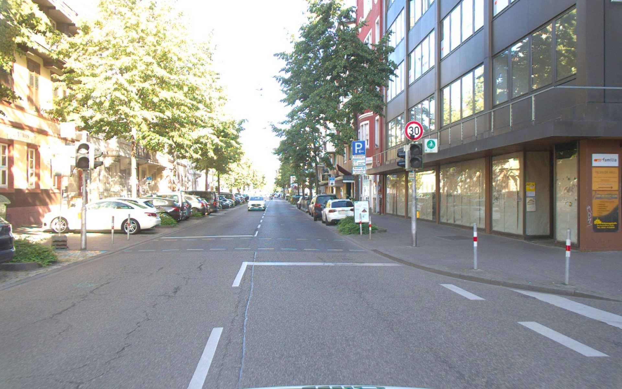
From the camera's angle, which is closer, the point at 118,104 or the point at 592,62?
the point at 592,62

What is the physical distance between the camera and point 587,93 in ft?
43.2

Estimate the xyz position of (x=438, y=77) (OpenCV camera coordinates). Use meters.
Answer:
(5.90, -5.24, 25.28)

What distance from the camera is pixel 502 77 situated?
19.3 meters

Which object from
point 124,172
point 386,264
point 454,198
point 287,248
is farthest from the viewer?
point 124,172

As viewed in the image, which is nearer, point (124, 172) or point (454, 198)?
point (454, 198)

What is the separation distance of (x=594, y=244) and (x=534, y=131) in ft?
10.3

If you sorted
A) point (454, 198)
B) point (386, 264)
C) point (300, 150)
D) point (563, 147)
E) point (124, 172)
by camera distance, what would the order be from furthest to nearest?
point (300, 150) > point (124, 172) > point (454, 198) > point (563, 147) > point (386, 264)

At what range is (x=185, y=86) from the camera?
85.5ft

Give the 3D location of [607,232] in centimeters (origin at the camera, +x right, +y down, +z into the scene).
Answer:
(745, 101, 1336)

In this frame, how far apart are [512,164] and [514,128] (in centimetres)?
277

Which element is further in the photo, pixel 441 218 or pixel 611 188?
pixel 441 218

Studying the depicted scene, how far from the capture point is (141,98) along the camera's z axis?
27.8 metres

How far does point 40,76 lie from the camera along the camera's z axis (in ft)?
87.3

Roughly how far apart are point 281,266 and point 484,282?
448cm

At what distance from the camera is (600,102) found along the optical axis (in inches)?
521

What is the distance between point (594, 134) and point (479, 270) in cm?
455

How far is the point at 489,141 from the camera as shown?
1602cm

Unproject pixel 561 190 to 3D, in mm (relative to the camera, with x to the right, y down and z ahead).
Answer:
(6890, -23, 14658)

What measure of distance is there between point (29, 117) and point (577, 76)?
940 inches

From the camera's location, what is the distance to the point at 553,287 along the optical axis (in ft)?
30.0

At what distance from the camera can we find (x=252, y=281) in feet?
32.3

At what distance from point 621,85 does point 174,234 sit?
17.9 meters
